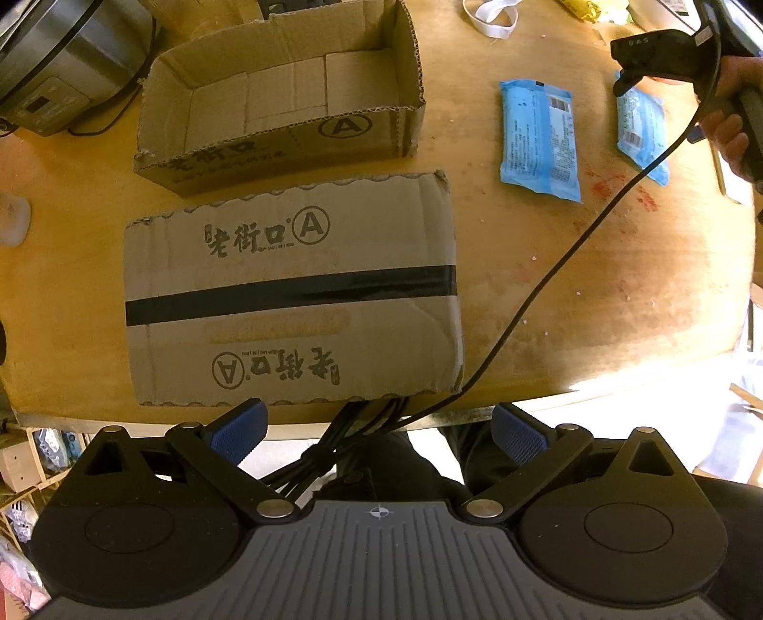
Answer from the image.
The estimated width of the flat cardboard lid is 12.7 cm.
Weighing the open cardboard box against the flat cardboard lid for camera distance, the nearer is the flat cardboard lid.
